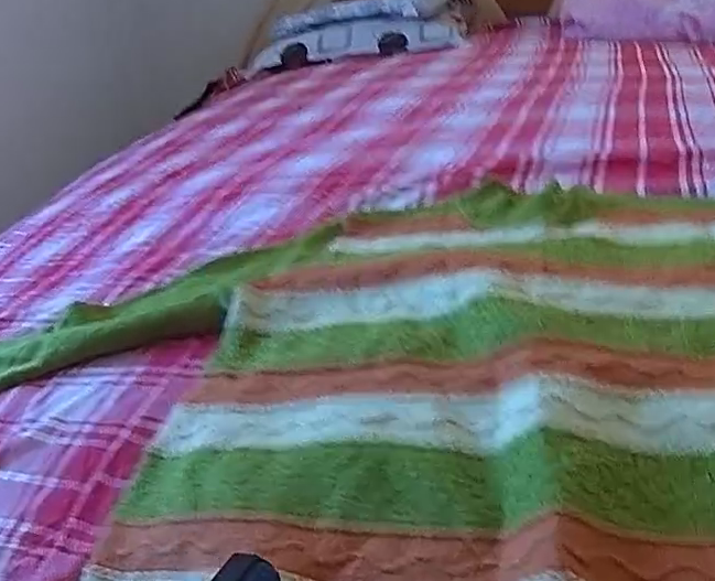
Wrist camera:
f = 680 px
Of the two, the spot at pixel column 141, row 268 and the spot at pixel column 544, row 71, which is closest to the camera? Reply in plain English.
It looks like the spot at pixel column 141, row 268 is nearer.
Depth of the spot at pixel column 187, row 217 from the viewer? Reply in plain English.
Close to 32.1 inches.
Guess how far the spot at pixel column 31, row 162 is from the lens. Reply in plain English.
Roughly 76.2 inches from the viewpoint.
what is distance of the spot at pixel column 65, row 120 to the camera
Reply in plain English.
Looks like 81.1 inches.
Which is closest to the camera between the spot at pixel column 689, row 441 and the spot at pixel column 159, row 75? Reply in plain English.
Pretty sure it's the spot at pixel column 689, row 441.
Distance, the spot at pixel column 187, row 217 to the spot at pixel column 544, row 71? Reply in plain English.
About 28.6 inches, straight-line.
